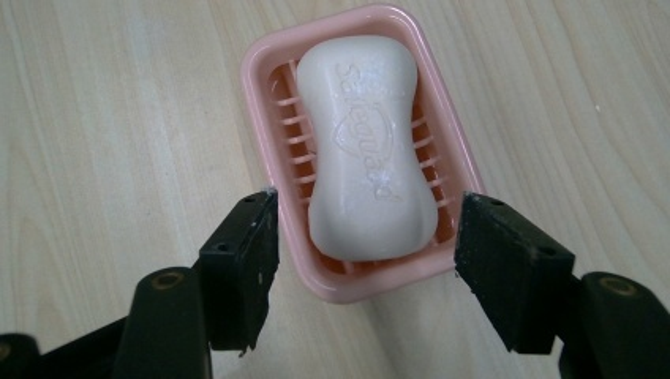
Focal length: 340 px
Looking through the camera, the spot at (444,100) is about 14.9 centimetres away.
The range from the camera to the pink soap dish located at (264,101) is 15.0 centimetres.
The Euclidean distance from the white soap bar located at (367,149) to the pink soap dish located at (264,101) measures 5.3 centimetres.
